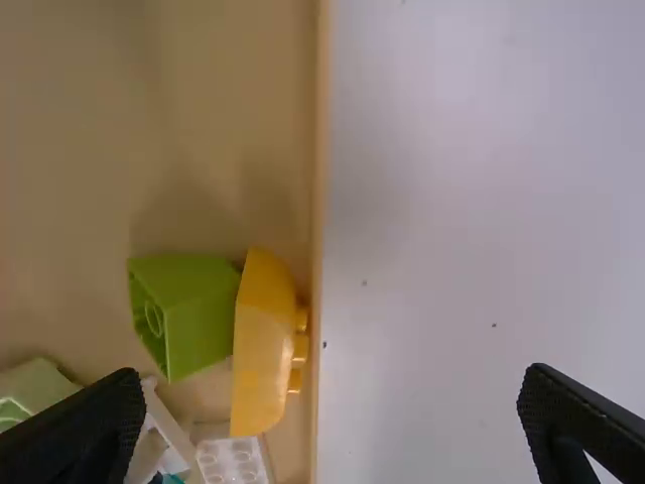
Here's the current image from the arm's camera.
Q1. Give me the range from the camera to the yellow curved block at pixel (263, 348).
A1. 126 mm

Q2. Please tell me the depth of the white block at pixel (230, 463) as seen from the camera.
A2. 192 mm

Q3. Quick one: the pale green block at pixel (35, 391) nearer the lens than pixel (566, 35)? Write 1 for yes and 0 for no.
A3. 0

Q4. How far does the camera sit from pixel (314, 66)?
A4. 114 mm

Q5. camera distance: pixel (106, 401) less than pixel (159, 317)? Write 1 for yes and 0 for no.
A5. 1

